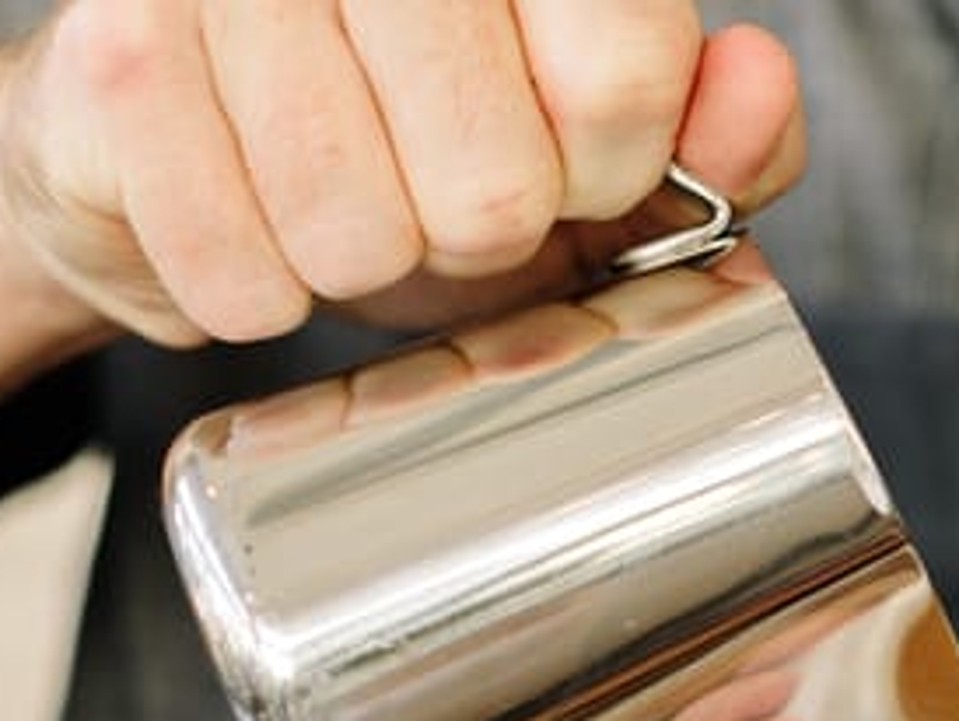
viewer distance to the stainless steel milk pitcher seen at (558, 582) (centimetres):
51.4
